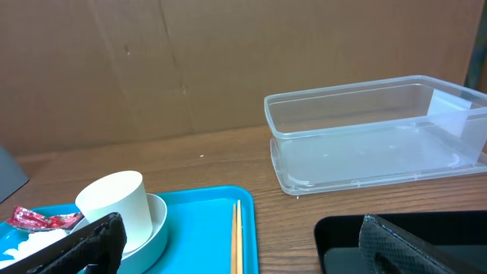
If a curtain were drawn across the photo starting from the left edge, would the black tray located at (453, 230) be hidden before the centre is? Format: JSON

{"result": "no"}

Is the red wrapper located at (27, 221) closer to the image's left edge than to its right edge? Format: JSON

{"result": "yes"}

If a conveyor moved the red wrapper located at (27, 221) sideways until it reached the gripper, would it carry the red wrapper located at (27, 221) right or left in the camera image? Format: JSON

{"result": "right"}

